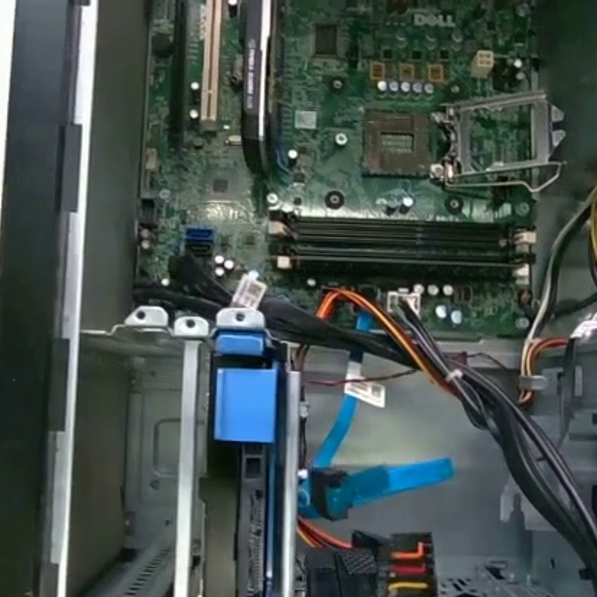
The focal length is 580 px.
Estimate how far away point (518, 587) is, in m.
0.33
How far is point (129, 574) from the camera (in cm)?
28.2
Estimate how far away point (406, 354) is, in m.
0.30
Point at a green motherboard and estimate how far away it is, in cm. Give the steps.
Position in the image: (393, 179)
Edges: (145, 153), (542, 169)
Size in pixels = √((542 − 145)² + (169 − 153)²) = 397 px
Actual size ≈ 24.0 cm
Depth = focal length × actual size ÷ size in pixels = 580 × 24.0 ÷ 397 = 35.1 cm
